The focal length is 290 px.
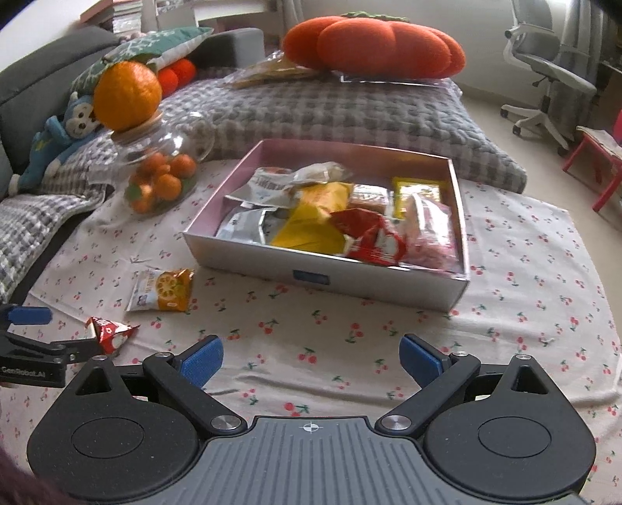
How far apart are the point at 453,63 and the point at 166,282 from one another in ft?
1.944

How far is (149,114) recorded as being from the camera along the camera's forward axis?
0.962 feet

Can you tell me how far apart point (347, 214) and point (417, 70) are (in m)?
0.378

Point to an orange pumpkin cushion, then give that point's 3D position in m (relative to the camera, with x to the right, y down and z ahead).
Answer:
(369,42), at (0.092, -0.360, 0.353)

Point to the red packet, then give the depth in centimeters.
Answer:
[110,329], 21.5 centimeters

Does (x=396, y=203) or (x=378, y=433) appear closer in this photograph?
(x=378, y=433)

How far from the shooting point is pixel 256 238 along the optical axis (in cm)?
25.8

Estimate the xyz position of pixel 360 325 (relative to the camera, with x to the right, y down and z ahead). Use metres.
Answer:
(0.039, 0.046, 0.228)

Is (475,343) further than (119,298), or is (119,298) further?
(119,298)

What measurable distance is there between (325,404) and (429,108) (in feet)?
1.366

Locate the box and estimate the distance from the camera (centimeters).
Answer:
(311, 272), 23.6 centimeters

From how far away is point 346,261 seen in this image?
214 mm

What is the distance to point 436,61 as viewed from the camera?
0.368m

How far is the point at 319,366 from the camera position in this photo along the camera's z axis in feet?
0.684

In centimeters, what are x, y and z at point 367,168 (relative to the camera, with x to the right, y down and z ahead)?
(7.1, -12.7, 34.9)

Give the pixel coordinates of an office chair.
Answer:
(547,75)

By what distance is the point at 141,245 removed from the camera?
0.321m

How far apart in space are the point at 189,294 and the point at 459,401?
0.253 meters

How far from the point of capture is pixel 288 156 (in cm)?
36.9

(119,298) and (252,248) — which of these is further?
(119,298)

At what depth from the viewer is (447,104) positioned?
1.265 feet
